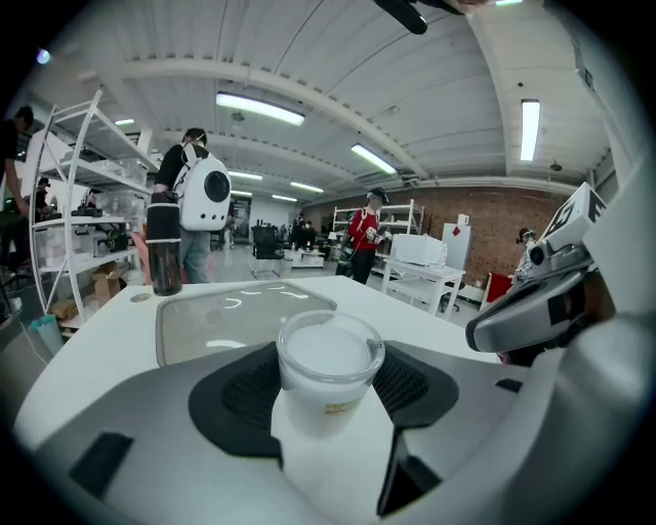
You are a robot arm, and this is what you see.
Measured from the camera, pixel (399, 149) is 251 centimeters away.
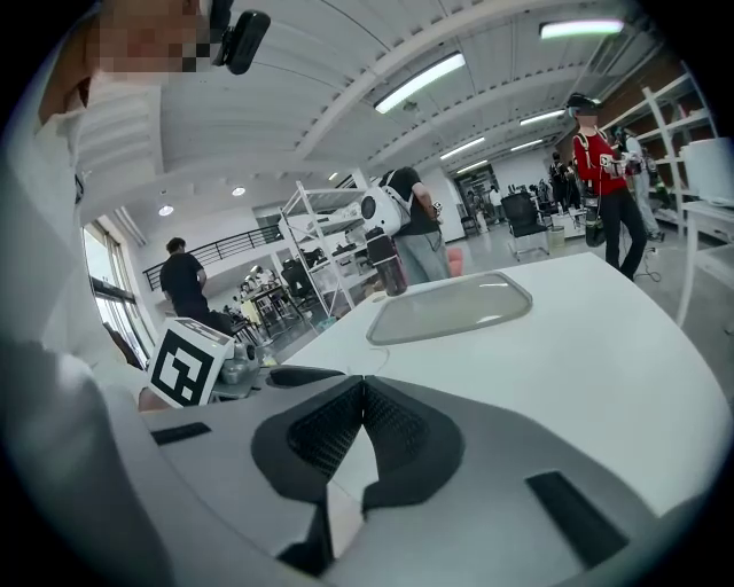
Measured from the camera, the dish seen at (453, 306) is 39 centimeters away.
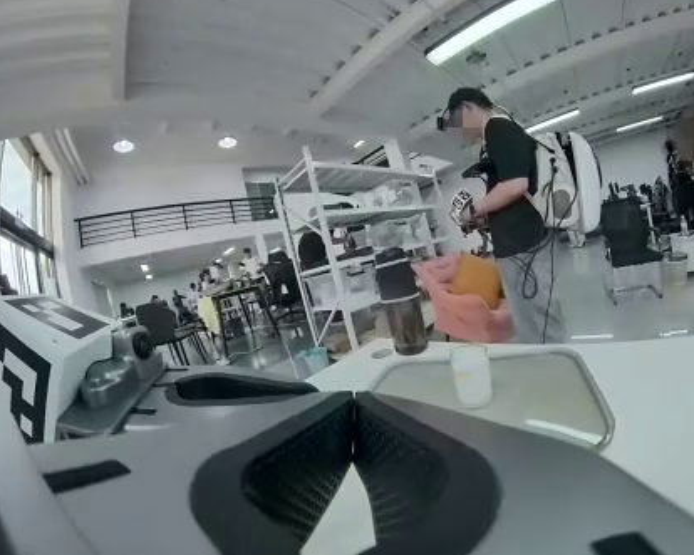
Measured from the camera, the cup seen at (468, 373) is 32 centimeters away.
